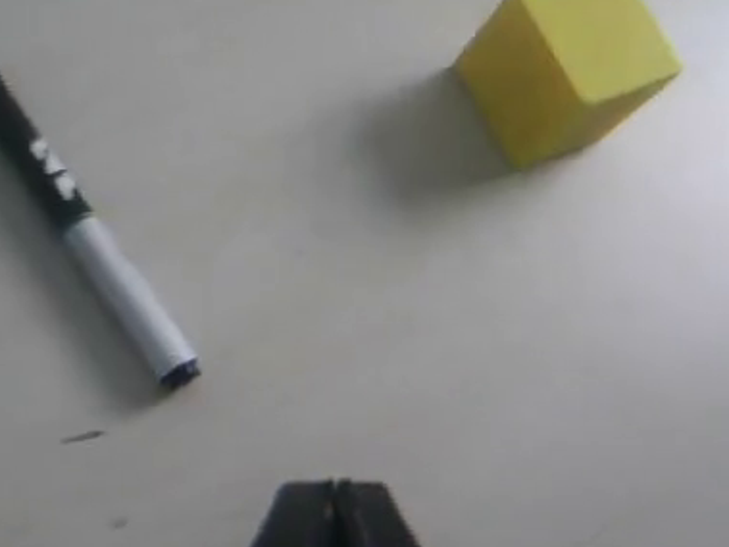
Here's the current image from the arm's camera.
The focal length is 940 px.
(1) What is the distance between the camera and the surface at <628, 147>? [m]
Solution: 0.463 m or so.
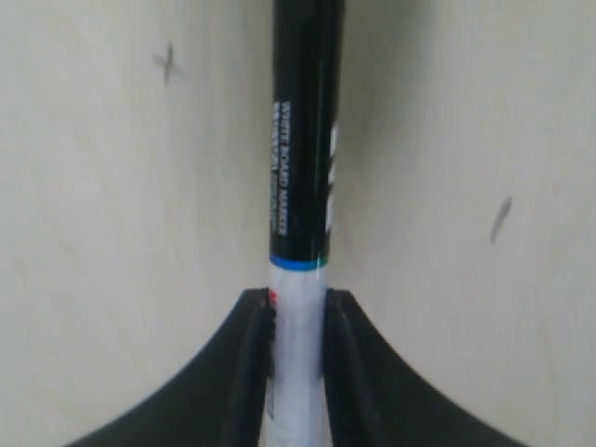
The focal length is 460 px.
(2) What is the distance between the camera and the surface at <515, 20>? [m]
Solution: 0.120 m or so.
